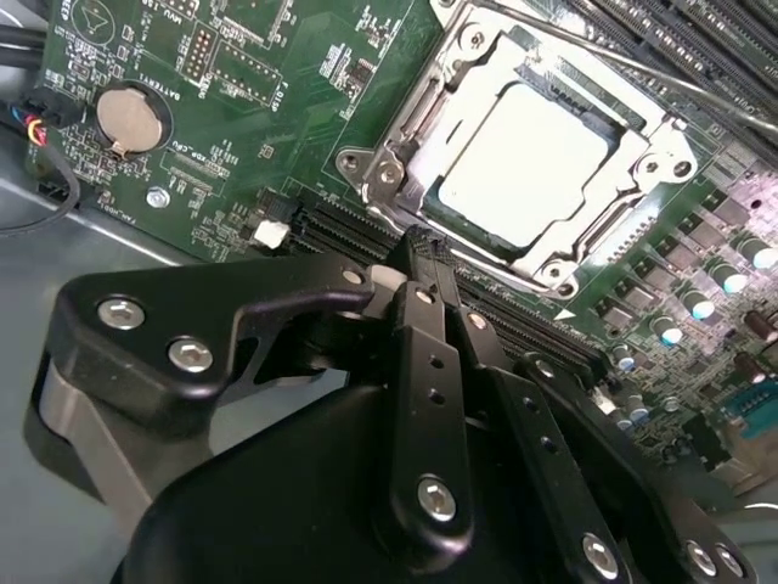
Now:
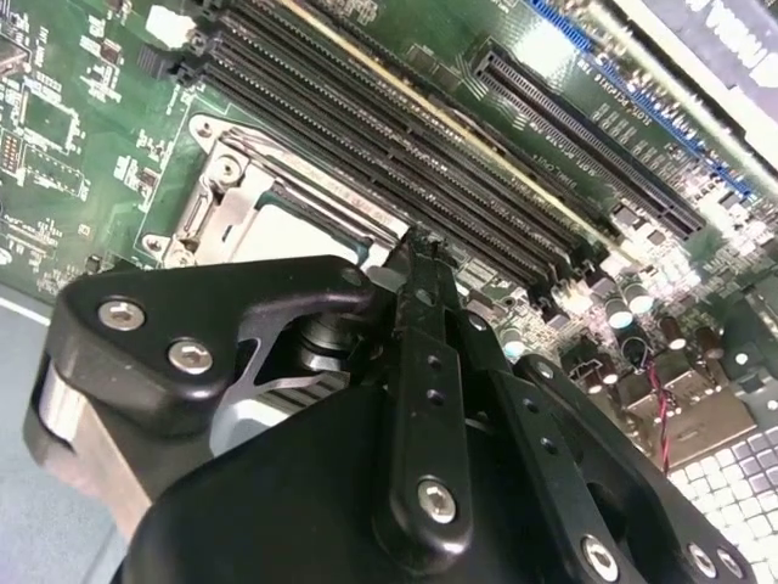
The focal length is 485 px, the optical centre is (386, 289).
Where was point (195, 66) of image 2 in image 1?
out of view
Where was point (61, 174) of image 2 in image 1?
[254, 77]
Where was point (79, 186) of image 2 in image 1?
[273, 92]
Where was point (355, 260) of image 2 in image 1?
[604, 155]
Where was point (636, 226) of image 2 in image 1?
out of view
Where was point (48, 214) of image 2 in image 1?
[226, 134]
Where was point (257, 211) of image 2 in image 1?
[498, 97]
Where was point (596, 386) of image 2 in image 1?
out of view
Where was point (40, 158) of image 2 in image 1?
[234, 57]
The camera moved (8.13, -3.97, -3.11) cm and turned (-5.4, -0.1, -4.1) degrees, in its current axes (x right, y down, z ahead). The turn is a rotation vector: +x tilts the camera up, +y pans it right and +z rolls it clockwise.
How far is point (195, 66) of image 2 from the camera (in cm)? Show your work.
Same point in image 1: out of view, so can't triangulate
Depth by eye ≈ 13.4 cm
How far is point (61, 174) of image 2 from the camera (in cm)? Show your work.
Same point in image 1: (254, 77)
Lens distortion: small
With the camera's turn undone = (254, 77) rotated by (5.4, 0.1, 4.1) degrees = (266, 11)
Shift in x = 266 - 61 = 205 px
Pixels from centre = 266 - 386 = -120 px
Depth = (focal length · move right - pixels from centre · move ahead) / shift = (485 · 8.13 - (-120) · (-3.11)) / 205 = (3943.05 - 373.2) / 205 = 3569.85 / 205 = 17.4 cm
